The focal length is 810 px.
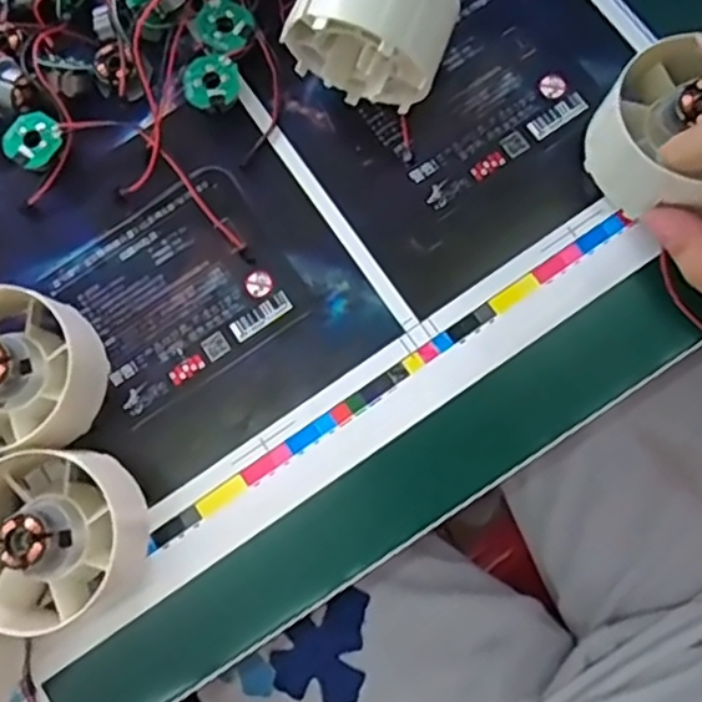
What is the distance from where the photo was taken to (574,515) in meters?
0.443

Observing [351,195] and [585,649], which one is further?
[585,649]

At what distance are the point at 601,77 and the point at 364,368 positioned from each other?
134 millimetres

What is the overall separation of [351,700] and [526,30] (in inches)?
12.67

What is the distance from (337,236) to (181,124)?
2.88 inches

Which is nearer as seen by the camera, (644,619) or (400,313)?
(400,313)

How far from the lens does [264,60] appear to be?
28.9cm

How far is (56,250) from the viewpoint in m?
0.288

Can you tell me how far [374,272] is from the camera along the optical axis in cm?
28.0

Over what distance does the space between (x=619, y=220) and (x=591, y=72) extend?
56 millimetres

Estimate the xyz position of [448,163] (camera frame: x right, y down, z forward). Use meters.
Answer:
(0.035, -0.067, 0.284)

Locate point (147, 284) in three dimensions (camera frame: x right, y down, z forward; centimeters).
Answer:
(-7.3, -2.4, 28.4)

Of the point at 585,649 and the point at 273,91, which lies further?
the point at 585,649

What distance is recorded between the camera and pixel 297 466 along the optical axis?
0.273m

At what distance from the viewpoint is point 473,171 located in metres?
0.284

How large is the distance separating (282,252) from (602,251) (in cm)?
11.0

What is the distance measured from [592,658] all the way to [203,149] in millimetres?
319

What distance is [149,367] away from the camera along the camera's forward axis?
0.918 feet

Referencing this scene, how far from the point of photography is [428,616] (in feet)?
1.426

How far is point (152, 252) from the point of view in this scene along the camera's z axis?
0.285m

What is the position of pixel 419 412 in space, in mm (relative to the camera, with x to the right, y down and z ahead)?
(23, 20, 274)
